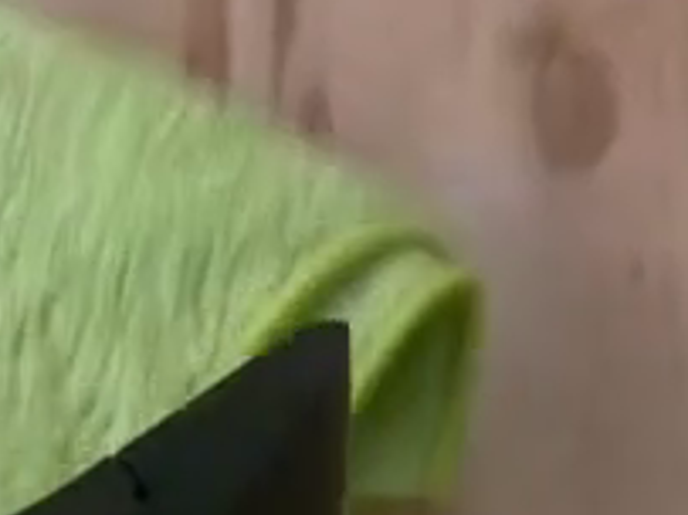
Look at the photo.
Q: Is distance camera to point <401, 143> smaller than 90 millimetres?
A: no
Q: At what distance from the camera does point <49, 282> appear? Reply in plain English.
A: About 171 millimetres from the camera.
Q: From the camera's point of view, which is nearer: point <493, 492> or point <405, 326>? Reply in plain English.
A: Pretty sure it's point <405, 326>.
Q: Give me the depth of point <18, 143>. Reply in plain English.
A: About 179 millimetres.
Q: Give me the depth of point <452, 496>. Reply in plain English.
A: Somewhere near 192 millimetres.
